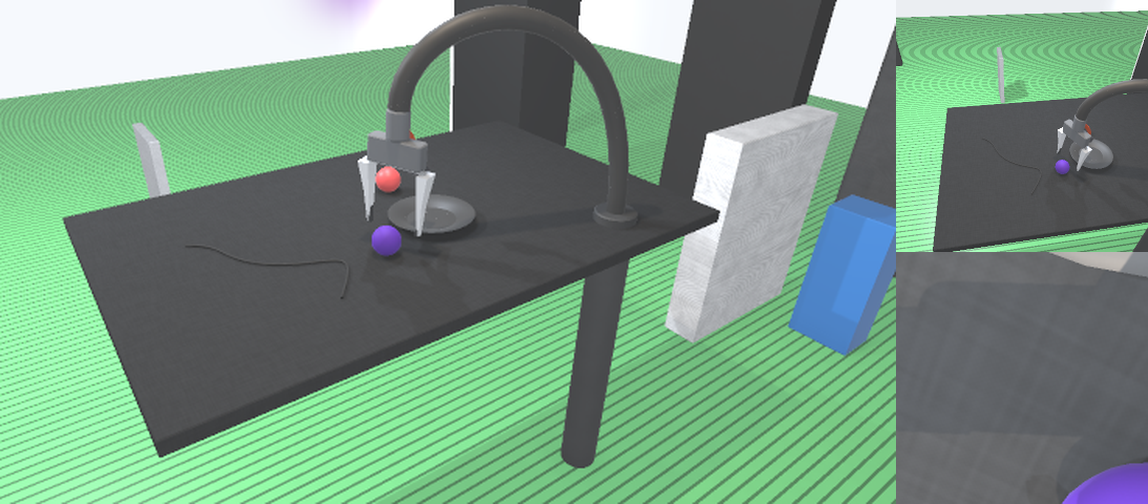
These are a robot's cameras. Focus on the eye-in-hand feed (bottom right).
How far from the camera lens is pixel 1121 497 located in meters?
0.113

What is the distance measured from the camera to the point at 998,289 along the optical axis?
0.435ft

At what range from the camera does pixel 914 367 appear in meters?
0.151

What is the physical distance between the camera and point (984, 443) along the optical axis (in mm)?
157

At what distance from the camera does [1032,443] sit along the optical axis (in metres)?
0.152

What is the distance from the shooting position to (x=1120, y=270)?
0.103m
